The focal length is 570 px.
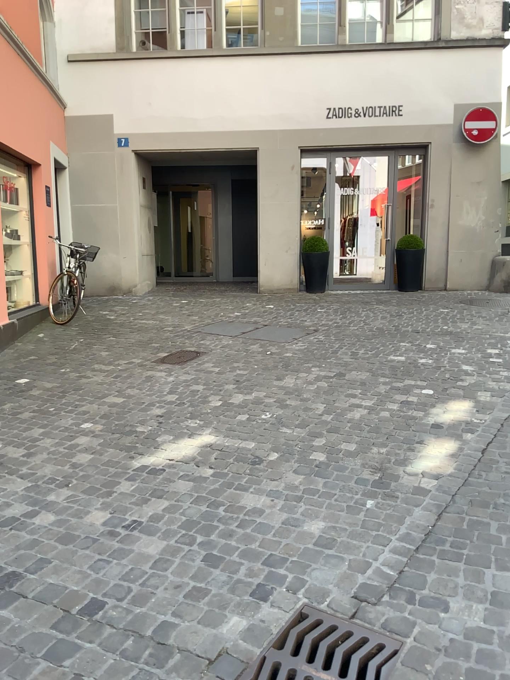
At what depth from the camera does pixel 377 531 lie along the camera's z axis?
246cm

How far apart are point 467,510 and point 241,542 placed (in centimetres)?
105

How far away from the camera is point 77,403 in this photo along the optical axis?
4273mm

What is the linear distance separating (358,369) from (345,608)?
2.98m

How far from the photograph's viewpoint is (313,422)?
3750 mm

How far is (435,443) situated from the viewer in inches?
132

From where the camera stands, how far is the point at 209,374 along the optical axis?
4891 mm

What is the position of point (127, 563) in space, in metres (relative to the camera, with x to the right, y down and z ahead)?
(-0.52, 0.91, 2.29)

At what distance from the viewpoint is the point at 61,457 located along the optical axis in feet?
11.0

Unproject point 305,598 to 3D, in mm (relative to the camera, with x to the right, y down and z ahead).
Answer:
(180, 948, 2072)

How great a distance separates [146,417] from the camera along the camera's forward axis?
156 inches

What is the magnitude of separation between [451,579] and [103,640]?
4.17 feet

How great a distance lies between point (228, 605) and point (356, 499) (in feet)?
3.04

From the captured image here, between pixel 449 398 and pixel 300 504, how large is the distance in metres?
1.89

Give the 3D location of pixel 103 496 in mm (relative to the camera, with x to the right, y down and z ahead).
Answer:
(-764, 795, 2842)

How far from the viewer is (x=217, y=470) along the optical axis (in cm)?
310

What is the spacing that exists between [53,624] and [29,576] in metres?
0.33

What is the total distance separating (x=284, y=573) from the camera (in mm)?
2205
